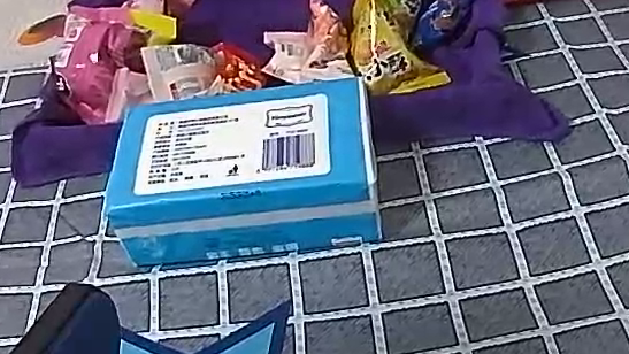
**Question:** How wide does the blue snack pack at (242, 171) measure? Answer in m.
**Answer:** Close to 0.098 meters.

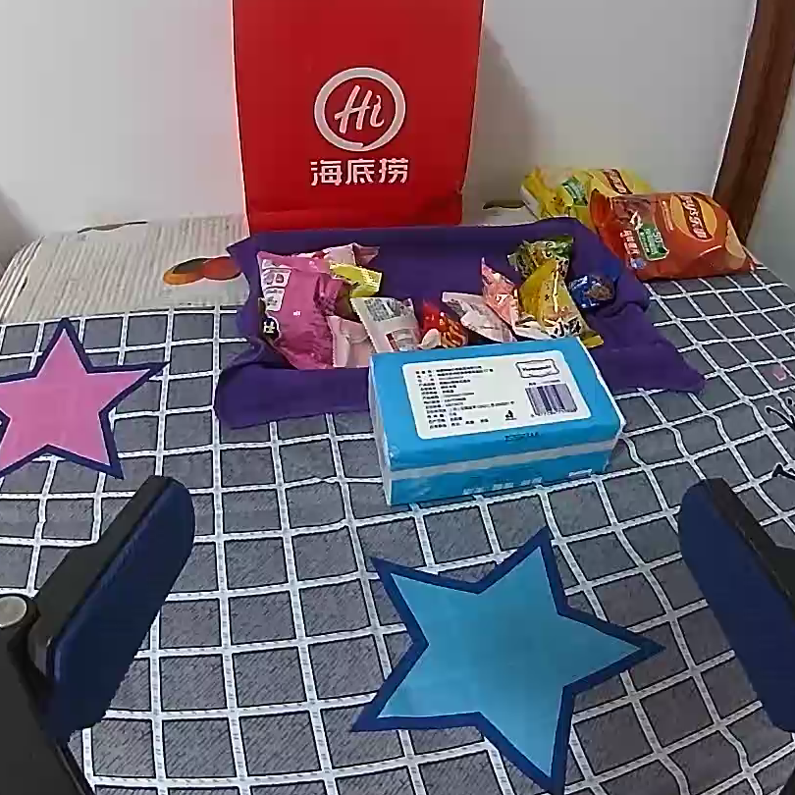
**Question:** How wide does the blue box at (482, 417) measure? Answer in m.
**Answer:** Close to 0.098 meters.

